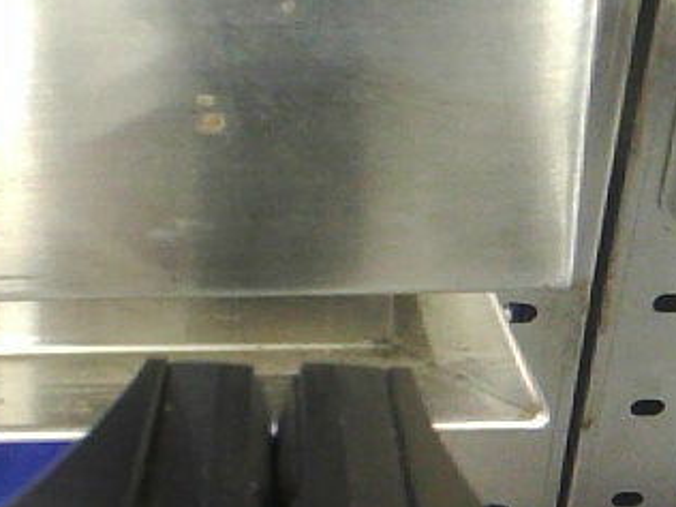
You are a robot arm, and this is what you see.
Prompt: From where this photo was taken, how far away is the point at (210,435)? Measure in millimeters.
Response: 95 mm

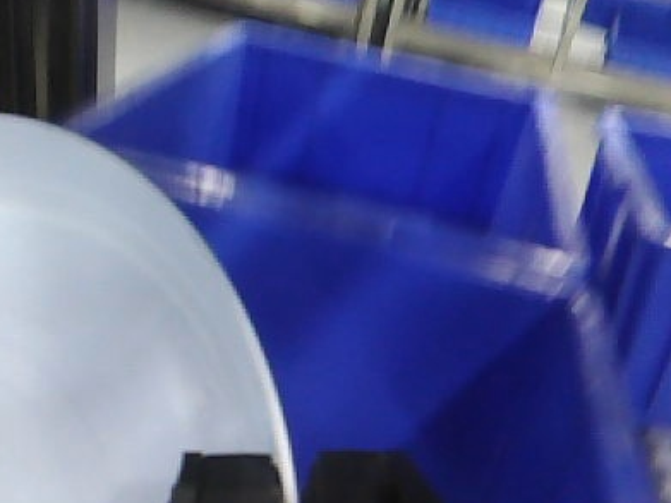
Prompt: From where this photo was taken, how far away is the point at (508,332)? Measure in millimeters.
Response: 507 mm

